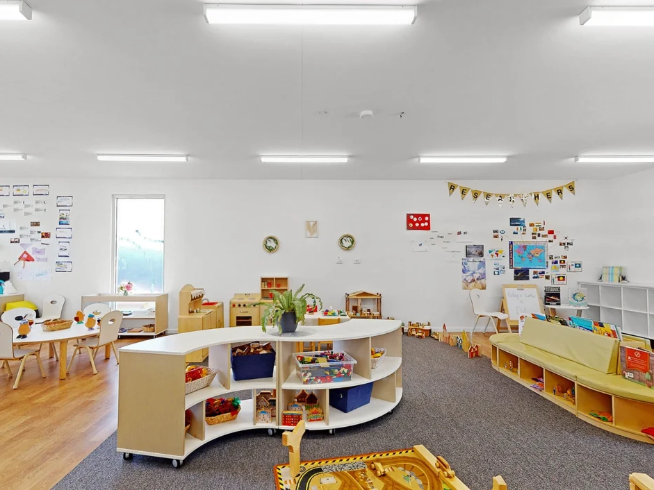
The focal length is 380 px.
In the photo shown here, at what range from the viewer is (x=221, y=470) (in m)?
2.57

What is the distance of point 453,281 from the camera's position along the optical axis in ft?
23.7

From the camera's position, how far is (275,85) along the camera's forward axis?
335 cm

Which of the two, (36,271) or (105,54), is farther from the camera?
(36,271)

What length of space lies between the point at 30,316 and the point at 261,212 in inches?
151

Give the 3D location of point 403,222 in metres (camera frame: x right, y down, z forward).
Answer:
(1.49, -0.44, 7.27)

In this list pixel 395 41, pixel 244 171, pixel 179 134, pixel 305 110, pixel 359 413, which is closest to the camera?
pixel 395 41

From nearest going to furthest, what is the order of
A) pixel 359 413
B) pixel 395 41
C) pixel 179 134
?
pixel 395 41, pixel 359 413, pixel 179 134

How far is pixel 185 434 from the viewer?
9.05ft

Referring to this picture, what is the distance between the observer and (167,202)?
7.23 m

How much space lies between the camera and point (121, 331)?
693 centimetres

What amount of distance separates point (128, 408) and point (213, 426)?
0.66 metres

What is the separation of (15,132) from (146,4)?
3.47 m

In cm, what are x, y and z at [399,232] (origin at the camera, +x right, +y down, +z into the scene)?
(142, -25, 727)

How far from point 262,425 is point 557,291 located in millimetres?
6530

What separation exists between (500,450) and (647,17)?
10.1 ft

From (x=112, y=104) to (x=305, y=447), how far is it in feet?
11.8

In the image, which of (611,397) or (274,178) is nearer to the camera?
(611,397)

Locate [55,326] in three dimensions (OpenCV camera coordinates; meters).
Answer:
(-3.37, 1.01, 4.78)

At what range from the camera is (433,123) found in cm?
422

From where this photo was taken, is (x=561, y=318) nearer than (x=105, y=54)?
No

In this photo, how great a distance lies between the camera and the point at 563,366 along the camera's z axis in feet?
11.8

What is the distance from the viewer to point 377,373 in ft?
10.8
